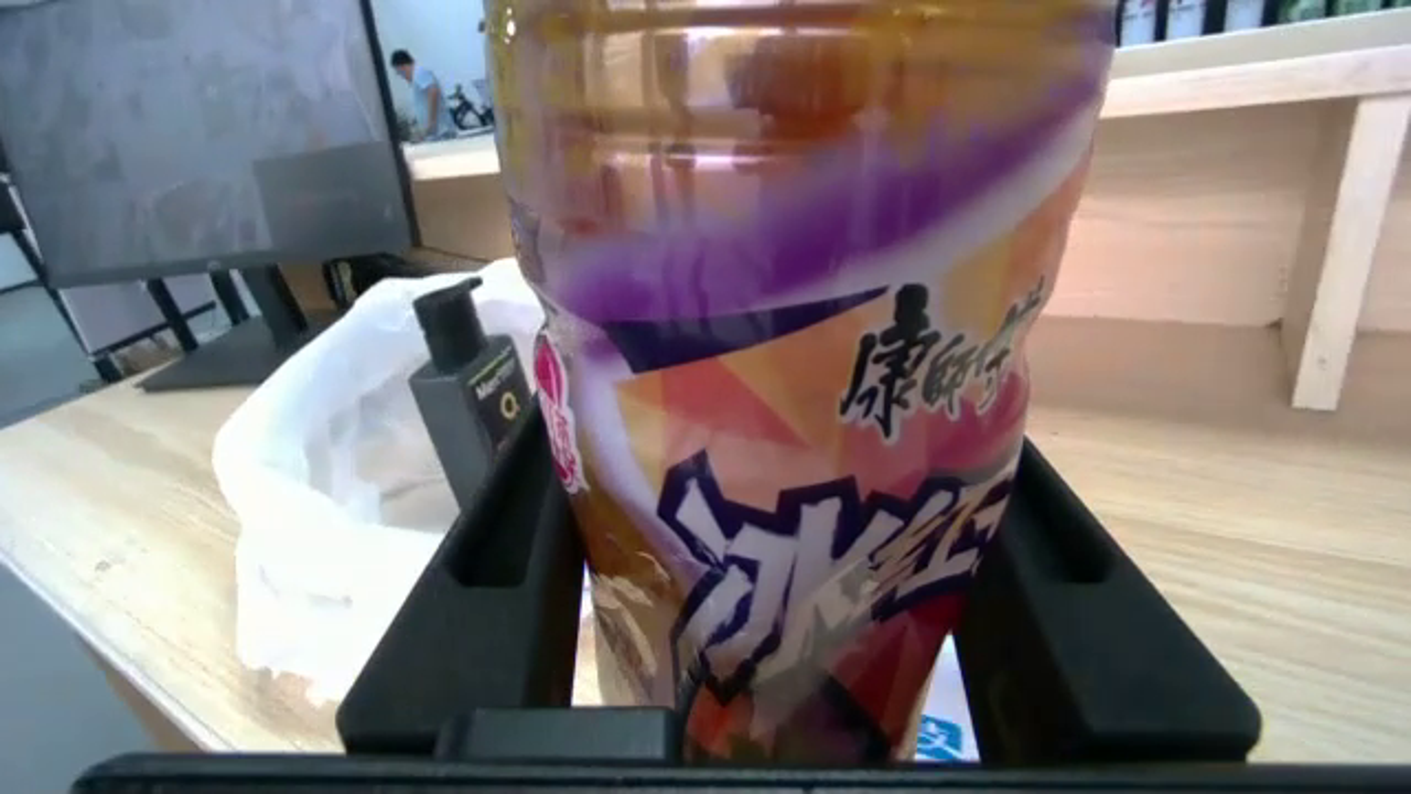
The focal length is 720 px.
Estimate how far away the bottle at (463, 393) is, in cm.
40.0
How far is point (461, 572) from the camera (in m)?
0.083
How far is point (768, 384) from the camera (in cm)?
6.5
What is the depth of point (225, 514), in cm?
51.3
